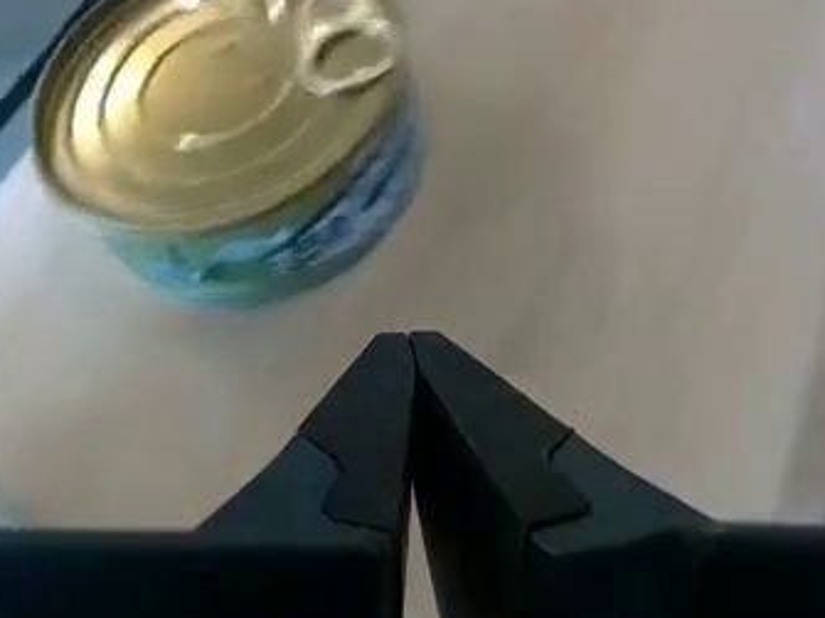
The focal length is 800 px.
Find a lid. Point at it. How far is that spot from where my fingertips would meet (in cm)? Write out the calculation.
Where the fingertips would meet: at (416, 373), depth ≈ 11.0 cm
Lid: at (220, 89), depth ≈ 17.4 cm
Forward = object depth - fingertip depth = 17.4 - 11.0 = 6.4 cm
Right of the fingertips ≈ -3.7 cm
Down from the fingertips ≈ -5.0 cm
Distance = √(forward² + right² + down²) = √(6.4² + (-3.7)² + (-5.0)²) = 8.9 cm
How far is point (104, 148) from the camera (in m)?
0.172
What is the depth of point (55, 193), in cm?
16.9
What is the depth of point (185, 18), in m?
0.187
